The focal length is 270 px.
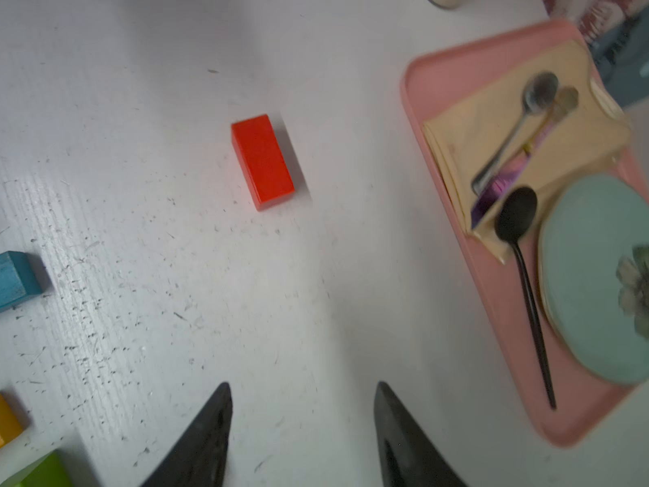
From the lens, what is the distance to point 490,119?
0.968 ft

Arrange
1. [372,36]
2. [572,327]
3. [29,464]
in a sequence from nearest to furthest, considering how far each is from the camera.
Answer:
[29,464], [372,36], [572,327]

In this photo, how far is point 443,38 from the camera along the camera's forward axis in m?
0.302

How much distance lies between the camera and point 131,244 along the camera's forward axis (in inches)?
7.55

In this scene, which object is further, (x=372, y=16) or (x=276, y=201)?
(x=372, y=16)

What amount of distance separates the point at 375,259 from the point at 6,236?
27.5cm

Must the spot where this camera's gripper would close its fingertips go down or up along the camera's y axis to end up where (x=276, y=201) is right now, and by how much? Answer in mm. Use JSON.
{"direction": "up", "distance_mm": 81}

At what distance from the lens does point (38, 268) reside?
173mm

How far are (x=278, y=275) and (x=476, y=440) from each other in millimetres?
234

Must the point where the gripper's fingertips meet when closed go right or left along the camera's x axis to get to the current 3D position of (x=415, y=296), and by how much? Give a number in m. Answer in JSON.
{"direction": "right", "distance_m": 0.090}

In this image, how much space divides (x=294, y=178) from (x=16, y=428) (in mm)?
246

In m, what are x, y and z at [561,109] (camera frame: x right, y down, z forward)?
(0.266, -0.142, 0.329)

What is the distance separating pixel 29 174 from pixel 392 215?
0.932 feet

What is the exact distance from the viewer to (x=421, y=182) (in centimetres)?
27.5

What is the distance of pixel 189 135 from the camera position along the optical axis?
212 millimetres

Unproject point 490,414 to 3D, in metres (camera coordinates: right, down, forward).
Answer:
(0.156, 0.151, 0.273)

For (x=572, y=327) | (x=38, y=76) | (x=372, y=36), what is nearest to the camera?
(x=38, y=76)

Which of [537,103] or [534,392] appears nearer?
[534,392]

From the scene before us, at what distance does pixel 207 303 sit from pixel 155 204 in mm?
81

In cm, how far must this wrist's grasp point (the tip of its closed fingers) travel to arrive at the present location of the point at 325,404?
14.9

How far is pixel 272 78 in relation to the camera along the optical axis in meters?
0.238

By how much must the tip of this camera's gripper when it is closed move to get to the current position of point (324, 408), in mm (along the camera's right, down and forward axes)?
(6, 76, 130)

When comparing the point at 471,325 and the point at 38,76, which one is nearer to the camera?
the point at 38,76

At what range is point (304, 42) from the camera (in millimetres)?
251

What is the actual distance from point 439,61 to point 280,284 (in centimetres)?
26.7

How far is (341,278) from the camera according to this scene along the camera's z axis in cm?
24.0

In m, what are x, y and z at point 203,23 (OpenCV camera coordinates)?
(-0.104, -0.175, 0.224)
